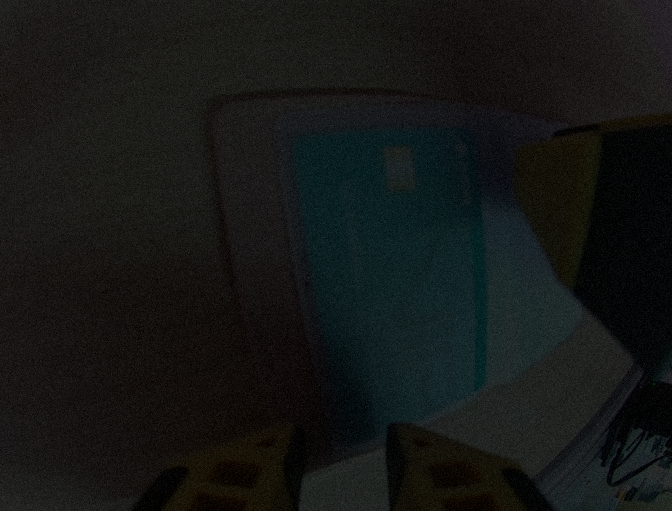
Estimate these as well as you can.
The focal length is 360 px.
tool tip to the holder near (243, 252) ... 6 cm
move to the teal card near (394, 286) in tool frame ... right by 1 cm, up by 4 cm, forward by 2 cm
